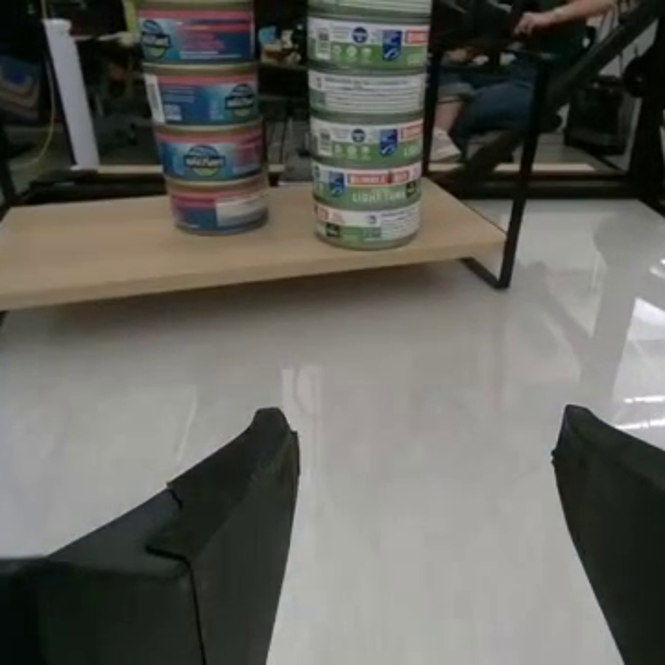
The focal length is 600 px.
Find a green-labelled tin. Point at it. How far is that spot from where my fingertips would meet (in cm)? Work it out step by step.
Where the fingertips would meet: at (425, 442), depth ≈ 11.0 cm
Green-labelled tin: at (361, 141), depth ≈ 42.6 cm
Forward = object depth - fingertip depth = 42.6 - 11.0 = 31.6 cm
Right of the fingertips ≈ -1.6 cm
Down from the fingertips ≈ -15.9 cm
Total distance = √(forward² + right² + down²) = √(31.6² + (-1.6)² + (-15.9)²) = 35.4 cm
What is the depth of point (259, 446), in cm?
9.0
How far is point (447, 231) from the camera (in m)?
0.500
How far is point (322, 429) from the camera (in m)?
0.364
